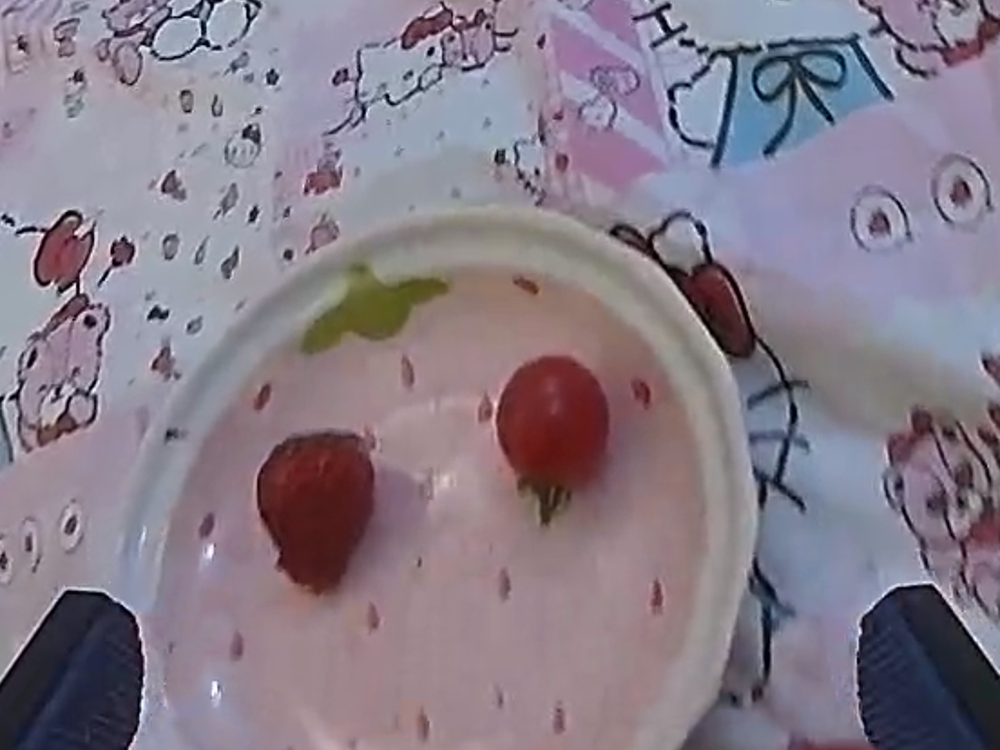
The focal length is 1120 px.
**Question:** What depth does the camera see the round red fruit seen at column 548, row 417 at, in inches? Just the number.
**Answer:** 11.1

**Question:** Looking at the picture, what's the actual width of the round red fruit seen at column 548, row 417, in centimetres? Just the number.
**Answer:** 2.9

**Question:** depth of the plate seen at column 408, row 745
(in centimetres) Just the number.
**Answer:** 28.2

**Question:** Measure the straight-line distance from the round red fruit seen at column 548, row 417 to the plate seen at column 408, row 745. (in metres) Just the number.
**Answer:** 0.096

